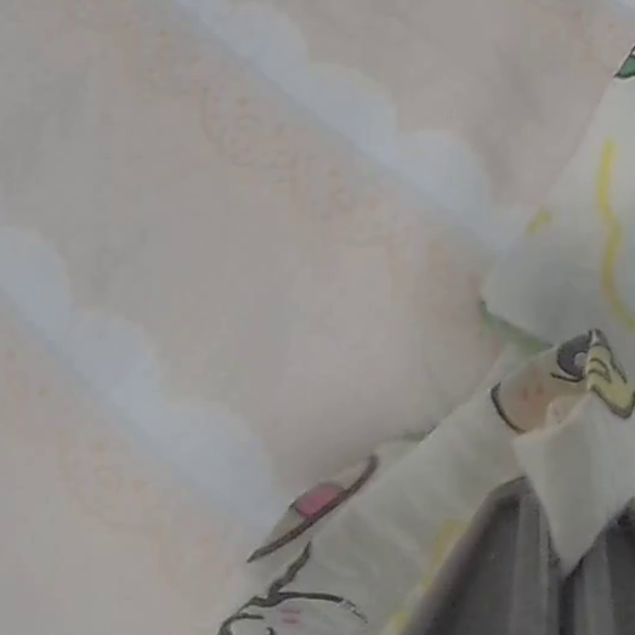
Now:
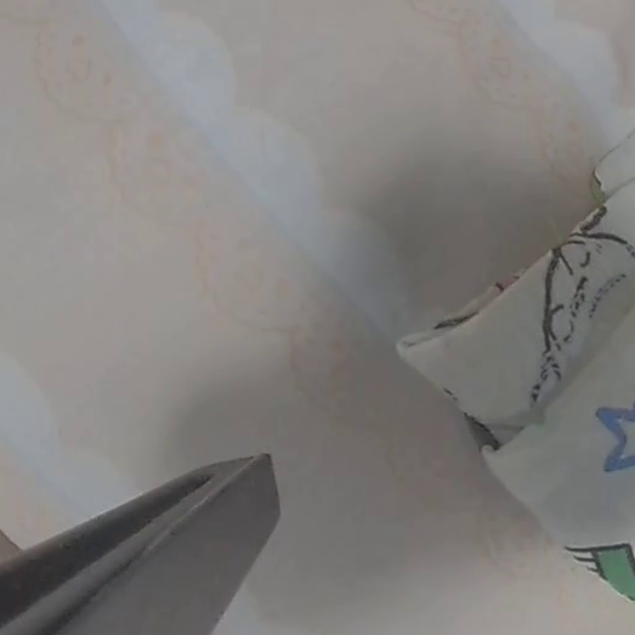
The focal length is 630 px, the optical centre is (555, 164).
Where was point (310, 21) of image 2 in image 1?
[135, 203]
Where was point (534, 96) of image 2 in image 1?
[386, 224]
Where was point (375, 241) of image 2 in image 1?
[230, 423]
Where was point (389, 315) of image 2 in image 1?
[257, 501]
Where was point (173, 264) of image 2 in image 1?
[47, 473]
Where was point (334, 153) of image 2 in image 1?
[175, 337]
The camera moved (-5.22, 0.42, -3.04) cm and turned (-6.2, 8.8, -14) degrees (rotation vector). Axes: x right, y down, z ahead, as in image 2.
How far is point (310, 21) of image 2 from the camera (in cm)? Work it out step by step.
Same point in image 1: (135, 203)
Lens distortion: too large to triangulate
Estimated depth ≈ 13.8 cm
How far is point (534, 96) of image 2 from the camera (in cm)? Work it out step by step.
Same point in image 1: (386, 224)
Lens distortion: small
Without the rotation = (386, 224) rotated by (6.2, -8.8, 14) degrees = (276, 100)
Shift in x = 276 - 534 = -258 px
Pixels from centre = 276 - 555 = -279 px
Depth = (focal length · move right - pixels from centre · move ahead) / shift = (630 · (-5.22) - (-279) · (-3.04)) / (-258) = (-3288.6 - 848.16) / (-258) = -4136.76 / (-258) = 16.0 cm
